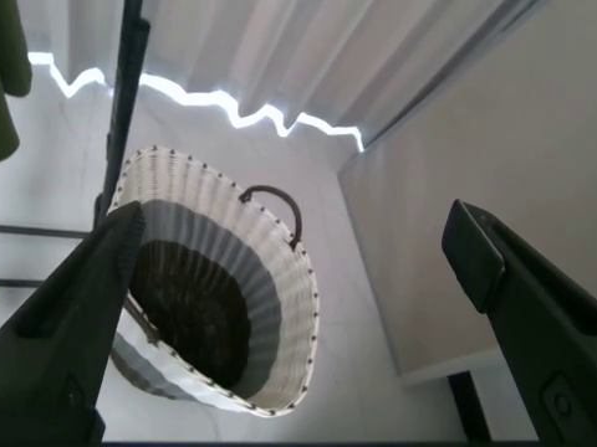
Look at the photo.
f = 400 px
Measured from the camera, the farther of the spot at pixel 503,127 and the spot at pixel 234,60 is the spot at pixel 234,60.
The spot at pixel 361,186 lies at roughly one hundred fifty-seven centimetres from the camera.
The spot at pixel 408,99 sits one hundred sixty centimetres from the camera.
The estimated depth of the spot at pixel 476,66 from the camera is one hundred twenty-three centimetres.
Measured from the camera, the spot at pixel 370,265 is one hundred forty-eight centimetres away.
Straight-line distance, the spot at pixel 361,186 to the spot at pixel 476,66: fifty-five centimetres.
